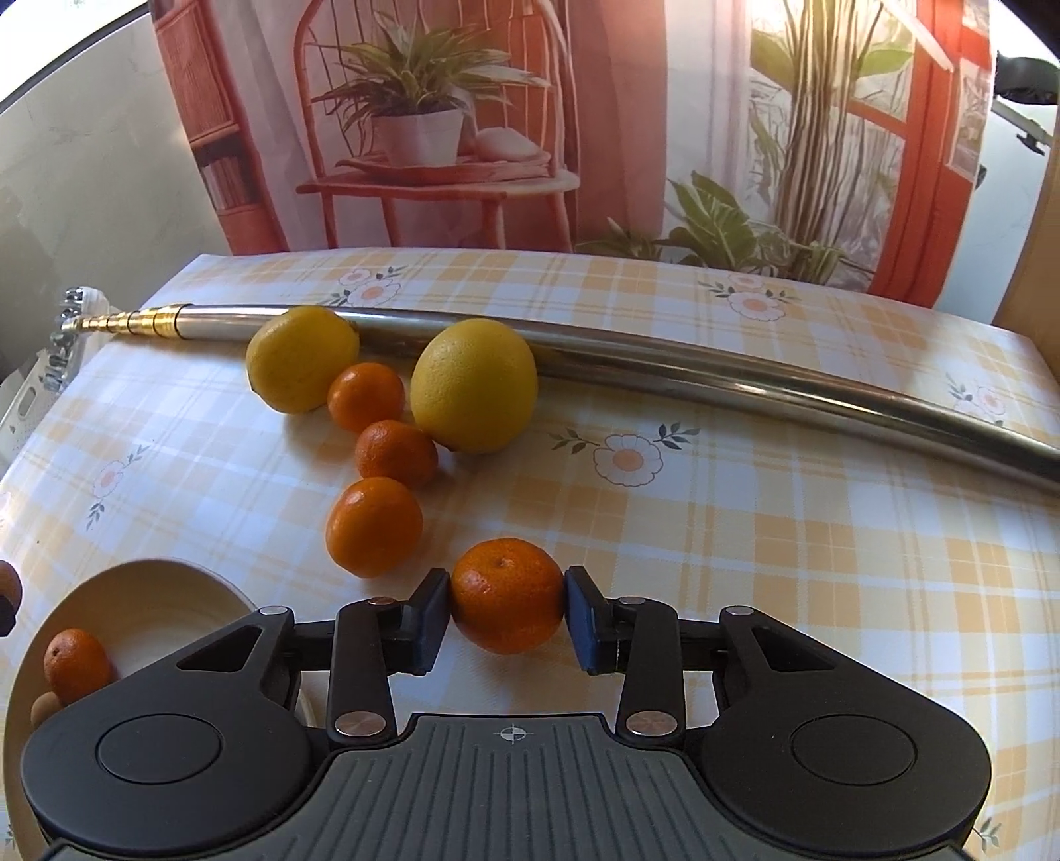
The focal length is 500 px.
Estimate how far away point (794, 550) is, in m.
0.177
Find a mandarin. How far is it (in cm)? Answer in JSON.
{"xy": [506, 593], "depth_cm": 12.5}
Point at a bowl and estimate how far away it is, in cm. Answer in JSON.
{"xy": [154, 571], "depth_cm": 17.3}
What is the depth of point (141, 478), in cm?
24.6
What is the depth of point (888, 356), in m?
0.245
